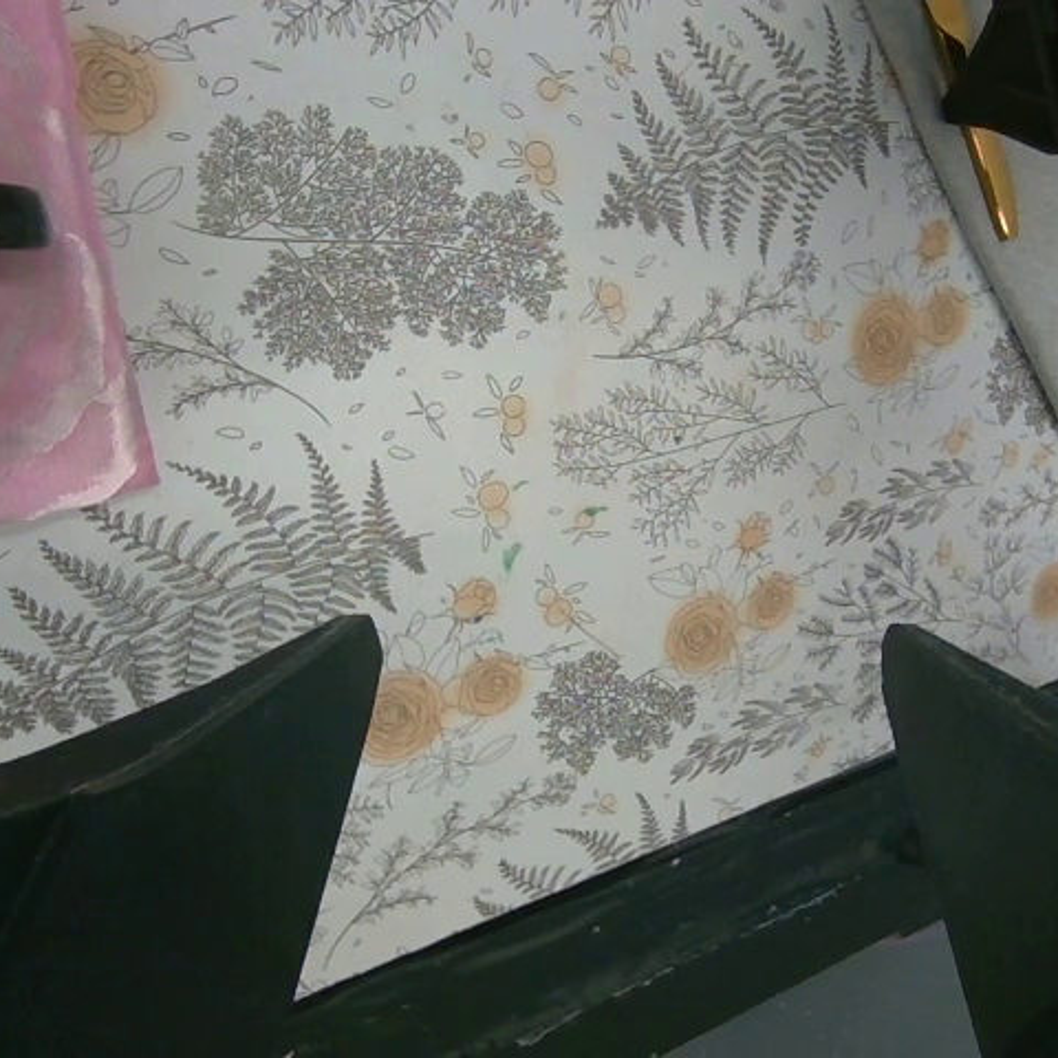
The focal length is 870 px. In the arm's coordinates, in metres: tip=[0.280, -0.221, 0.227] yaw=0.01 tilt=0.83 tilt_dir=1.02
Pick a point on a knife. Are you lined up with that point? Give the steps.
Knife: pixel (988, 153)
Spot straight below the gripper: (356, 485)
Gap right in the picture ≈ 0.303 m
Gap up in the picture ≈ 0.148 m
Picture right, in the arm's axes = (cos(yaw), sin(yaw)) = (cos(0.01), sin(0.01)) = (1.000, 0.010)
Picture up, in the arm's axes = (-sin(yaw), cos(yaw)) = (-0.010, 1.000)
Move = gap right · picture right + gap up · picture up = 0.303 · (1.000, 0.010) + 0.148 · (-0.010, 1.000) = (0.302, 0.151) m
New position = tip + move = (0.280, -0.221) + (0.302, 0.151) = (0.582, -0.070) m
Length of the move = √(0.302² + 0.151²) = 0.338 m
Lined up (within 0.02 m)? 0.338 ≥ 0.02, so no
